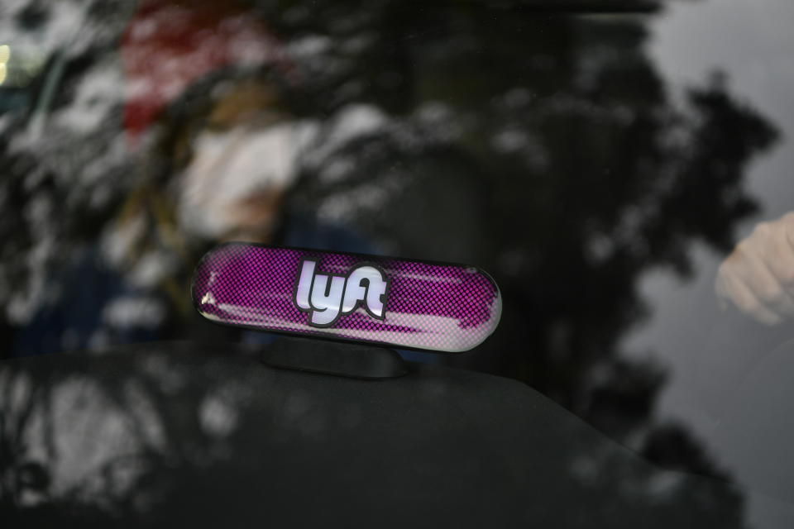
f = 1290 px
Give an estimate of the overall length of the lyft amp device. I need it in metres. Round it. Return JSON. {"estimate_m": 0.22}
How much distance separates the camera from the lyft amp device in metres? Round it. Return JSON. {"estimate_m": 0.90}
